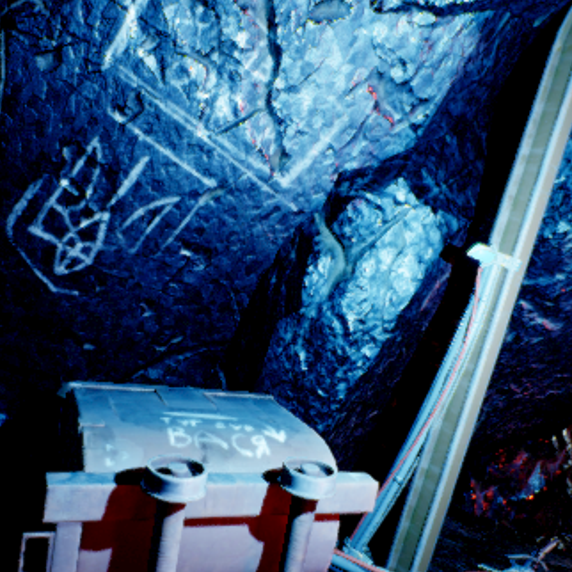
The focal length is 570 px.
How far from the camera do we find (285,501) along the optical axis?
268 centimetres

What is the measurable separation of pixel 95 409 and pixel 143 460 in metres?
0.54

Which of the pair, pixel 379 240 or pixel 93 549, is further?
pixel 379 240

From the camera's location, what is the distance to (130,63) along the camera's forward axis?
10.00 feet

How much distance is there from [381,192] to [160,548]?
242cm

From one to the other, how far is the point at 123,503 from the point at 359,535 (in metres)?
1.72

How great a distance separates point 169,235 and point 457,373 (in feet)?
6.37

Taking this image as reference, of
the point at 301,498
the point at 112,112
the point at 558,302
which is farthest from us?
the point at 558,302

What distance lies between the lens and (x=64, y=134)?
10.4 ft

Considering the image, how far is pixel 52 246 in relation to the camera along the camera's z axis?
348 cm

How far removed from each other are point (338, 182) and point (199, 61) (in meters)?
1.09

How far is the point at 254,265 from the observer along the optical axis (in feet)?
12.7

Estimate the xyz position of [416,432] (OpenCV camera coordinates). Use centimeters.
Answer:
(77, 88, 333)

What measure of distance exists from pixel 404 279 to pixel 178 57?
1.84 meters

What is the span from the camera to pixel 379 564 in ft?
11.4

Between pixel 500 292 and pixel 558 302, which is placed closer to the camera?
pixel 500 292

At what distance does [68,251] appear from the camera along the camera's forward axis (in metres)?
3.53

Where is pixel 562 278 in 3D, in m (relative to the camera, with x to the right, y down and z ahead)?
(1.75, -0.04, 3.67)

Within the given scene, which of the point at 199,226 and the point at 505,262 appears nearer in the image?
the point at 505,262

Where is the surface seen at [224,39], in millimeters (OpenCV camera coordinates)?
(-323, -1273, 3095)

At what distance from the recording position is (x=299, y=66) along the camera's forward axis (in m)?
3.26

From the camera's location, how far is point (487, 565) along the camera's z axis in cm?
394

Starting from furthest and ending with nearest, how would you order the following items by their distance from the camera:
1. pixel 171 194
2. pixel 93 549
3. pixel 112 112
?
1. pixel 171 194
2. pixel 112 112
3. pixel 93 549
